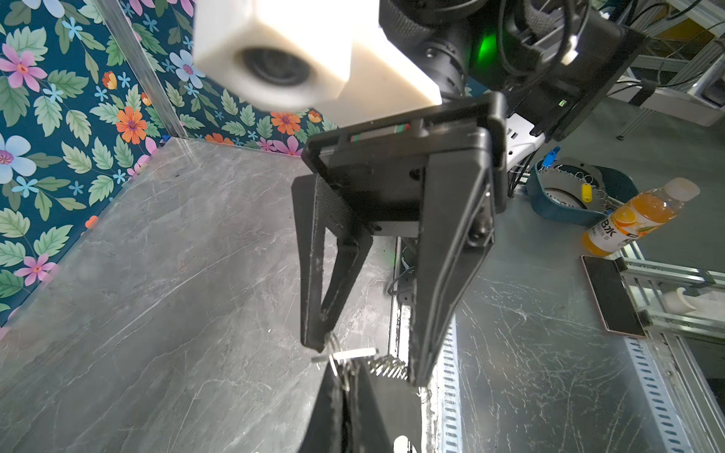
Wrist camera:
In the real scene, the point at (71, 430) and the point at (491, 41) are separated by 70.7 centimeters, point to point.
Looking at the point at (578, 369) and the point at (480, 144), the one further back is the point at (578, 369).
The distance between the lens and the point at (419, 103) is 10.6 centimeters.
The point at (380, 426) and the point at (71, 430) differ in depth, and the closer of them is the point at (380, 426).
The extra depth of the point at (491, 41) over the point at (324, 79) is 9.0 centimeters.
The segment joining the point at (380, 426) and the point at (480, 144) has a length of 8.8 centimeters.
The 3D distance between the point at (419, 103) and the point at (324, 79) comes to 5.5 centimeters.
